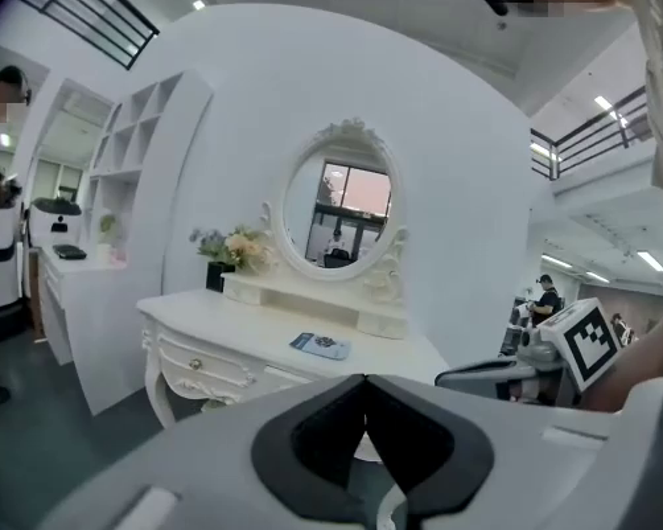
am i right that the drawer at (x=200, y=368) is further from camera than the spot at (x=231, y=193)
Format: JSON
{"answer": false}
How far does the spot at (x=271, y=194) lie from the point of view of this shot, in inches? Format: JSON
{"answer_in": 36.0}
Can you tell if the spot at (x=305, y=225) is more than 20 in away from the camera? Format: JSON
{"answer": true}
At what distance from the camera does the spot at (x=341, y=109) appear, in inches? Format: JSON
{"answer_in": 33.2}
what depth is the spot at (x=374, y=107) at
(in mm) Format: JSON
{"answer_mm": 809}
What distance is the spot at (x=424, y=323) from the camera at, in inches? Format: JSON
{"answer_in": 31.3}
